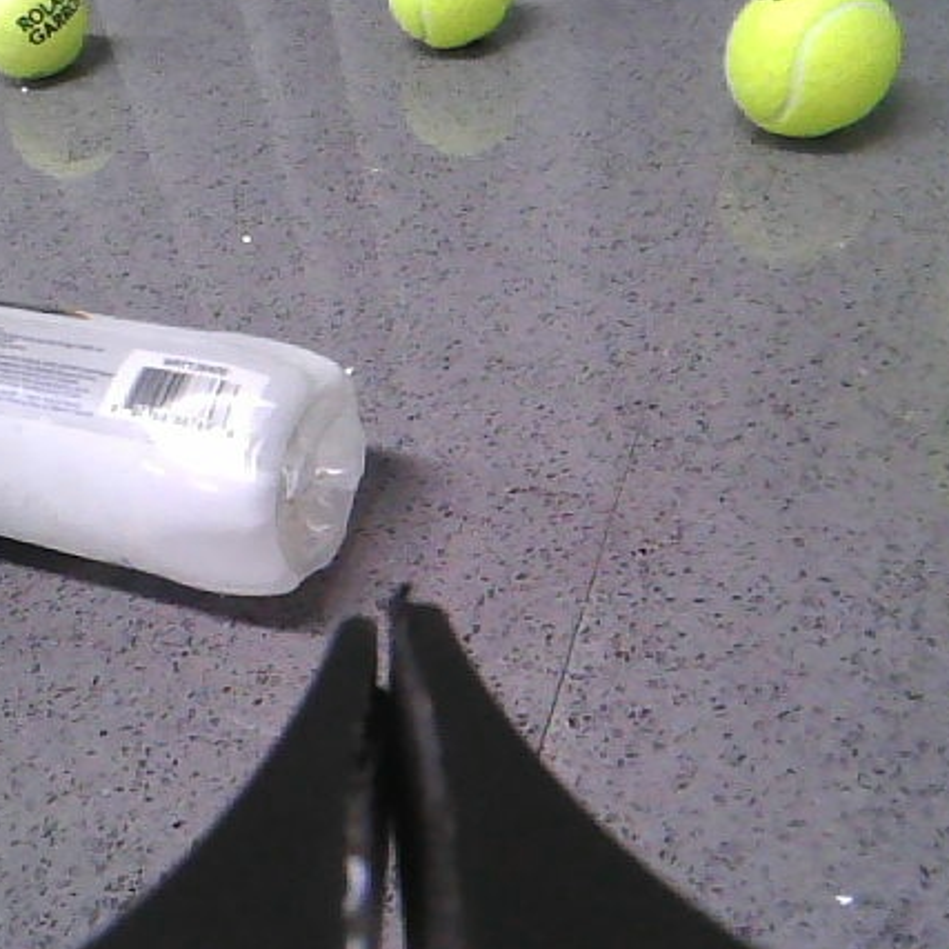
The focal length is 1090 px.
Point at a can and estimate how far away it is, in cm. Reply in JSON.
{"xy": [187, 454], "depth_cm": 28.0}
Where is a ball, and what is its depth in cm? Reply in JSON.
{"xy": [814, 43], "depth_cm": 41.7}
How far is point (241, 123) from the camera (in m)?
0.562
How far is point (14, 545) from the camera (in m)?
0.350
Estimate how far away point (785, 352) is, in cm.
36.1
